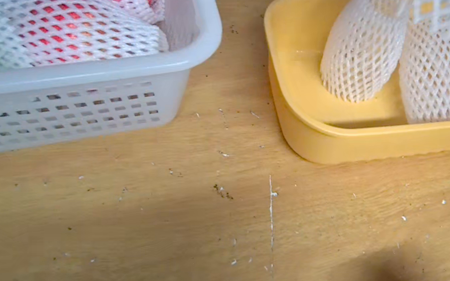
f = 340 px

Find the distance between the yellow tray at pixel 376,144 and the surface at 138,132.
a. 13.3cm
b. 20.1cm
b
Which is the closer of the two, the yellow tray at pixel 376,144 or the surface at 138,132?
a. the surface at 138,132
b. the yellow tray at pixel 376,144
b
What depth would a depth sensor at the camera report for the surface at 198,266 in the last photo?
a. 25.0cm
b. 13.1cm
a
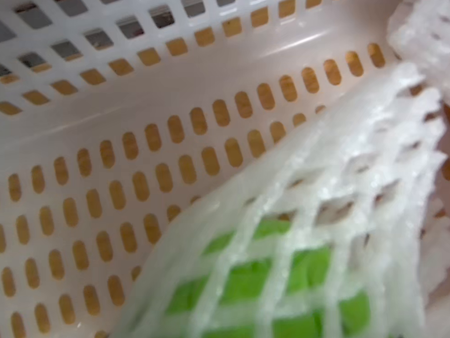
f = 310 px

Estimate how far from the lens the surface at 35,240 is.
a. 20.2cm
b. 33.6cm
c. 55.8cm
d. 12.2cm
d
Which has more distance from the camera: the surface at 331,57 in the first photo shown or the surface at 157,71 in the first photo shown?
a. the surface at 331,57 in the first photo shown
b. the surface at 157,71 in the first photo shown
a
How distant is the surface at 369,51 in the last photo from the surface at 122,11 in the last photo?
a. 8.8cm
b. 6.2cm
a
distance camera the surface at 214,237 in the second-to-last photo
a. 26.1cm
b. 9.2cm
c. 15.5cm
a
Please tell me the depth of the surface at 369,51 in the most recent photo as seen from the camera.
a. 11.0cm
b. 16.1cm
a
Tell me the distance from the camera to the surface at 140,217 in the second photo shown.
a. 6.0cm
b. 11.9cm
b
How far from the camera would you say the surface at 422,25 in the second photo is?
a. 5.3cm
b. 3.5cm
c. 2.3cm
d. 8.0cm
d
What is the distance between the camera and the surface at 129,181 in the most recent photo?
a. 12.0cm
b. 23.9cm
a
